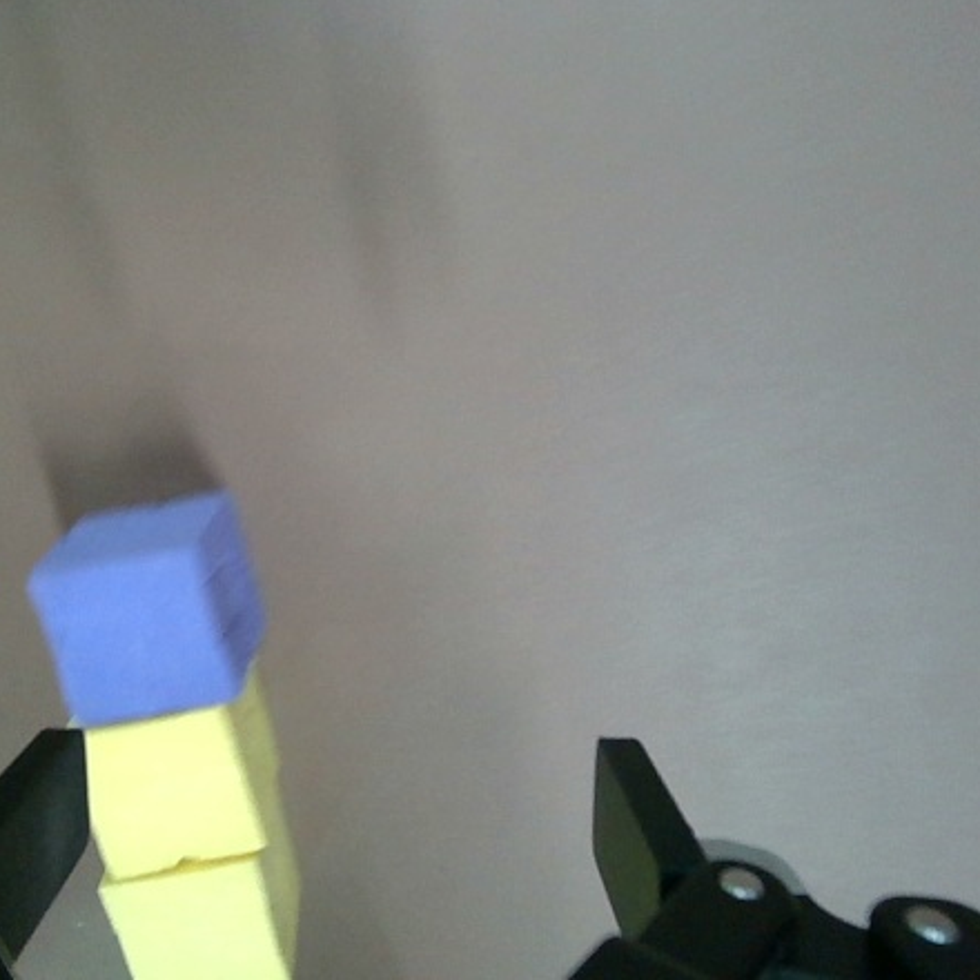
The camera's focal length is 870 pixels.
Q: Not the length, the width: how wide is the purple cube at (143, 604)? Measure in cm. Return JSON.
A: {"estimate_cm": 7.8}
